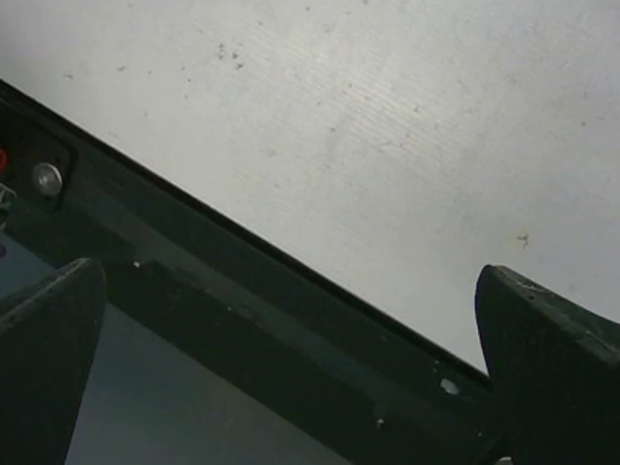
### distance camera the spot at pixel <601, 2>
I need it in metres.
~0.35 metres

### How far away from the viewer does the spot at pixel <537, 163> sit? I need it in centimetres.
~40 centimetres

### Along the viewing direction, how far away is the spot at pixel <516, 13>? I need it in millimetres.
~369 millimetres

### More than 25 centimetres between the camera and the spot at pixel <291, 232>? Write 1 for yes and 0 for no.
1

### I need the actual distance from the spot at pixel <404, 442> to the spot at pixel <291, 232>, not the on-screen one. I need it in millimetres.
~198 millimetres

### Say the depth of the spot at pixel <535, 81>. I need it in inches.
~15 inches

